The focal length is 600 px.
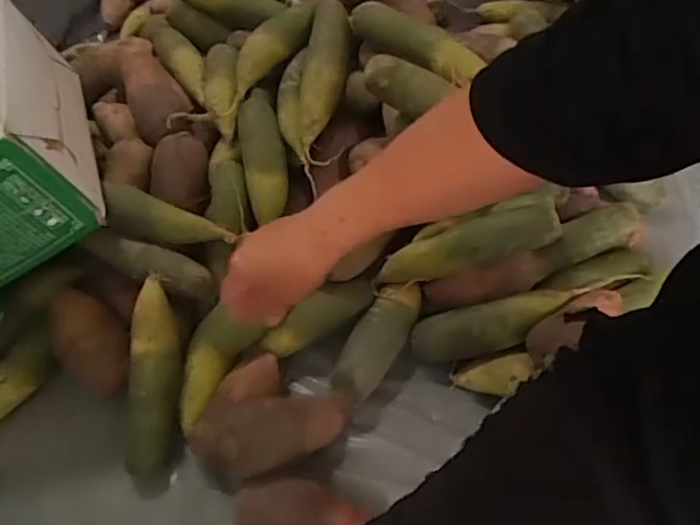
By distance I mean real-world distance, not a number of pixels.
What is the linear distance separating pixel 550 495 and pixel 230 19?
94.9cm

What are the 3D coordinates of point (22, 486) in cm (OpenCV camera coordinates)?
(-37.4, 25.7, 68.4)

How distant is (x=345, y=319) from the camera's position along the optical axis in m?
0.74

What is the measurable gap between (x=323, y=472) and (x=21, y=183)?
43.7 centimetres

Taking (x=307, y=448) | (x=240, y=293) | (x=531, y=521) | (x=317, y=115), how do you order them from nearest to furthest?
(x=531, y=521) < (x=240, y=293) < (x=307, y=448) < (x=317, y=115)

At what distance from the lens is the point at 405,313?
725 mm

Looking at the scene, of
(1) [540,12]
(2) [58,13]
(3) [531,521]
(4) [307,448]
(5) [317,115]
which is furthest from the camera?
(2) [58,13]

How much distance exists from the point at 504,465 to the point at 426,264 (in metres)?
0.38

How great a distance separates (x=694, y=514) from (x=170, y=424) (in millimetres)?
544

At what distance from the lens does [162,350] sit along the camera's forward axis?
0.68m

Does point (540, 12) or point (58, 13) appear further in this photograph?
point (58, 13)

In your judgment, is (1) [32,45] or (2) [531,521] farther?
(1) [32,45]

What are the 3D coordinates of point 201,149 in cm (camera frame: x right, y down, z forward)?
(-20.9, -16.0, 84.1)

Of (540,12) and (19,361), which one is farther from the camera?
(540,12)

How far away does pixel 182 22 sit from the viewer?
1032 millimetres

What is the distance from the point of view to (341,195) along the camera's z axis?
0.42 meters

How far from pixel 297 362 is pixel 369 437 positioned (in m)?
0.13

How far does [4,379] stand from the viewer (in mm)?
719

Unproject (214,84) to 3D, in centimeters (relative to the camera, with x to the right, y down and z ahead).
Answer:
(-19.4, -25.4, 85.4)

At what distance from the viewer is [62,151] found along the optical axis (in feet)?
2.12

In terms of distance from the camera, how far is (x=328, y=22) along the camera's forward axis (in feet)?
2.71

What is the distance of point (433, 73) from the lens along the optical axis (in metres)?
0.69

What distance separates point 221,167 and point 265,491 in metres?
0.41
